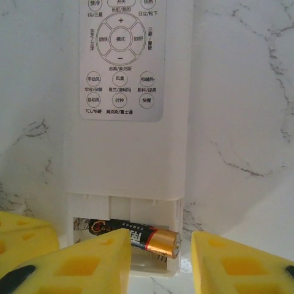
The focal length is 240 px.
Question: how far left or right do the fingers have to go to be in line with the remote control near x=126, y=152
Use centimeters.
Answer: 1.5 cm left.

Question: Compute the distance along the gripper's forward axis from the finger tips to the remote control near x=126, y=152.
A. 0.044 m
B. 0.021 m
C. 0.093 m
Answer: B

